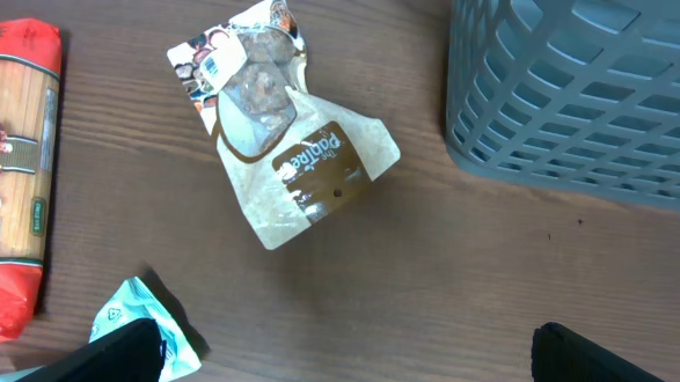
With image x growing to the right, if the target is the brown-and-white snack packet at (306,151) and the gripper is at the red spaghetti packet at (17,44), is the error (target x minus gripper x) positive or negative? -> Positive.
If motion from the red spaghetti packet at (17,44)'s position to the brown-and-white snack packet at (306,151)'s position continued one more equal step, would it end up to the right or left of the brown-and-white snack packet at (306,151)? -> Right.
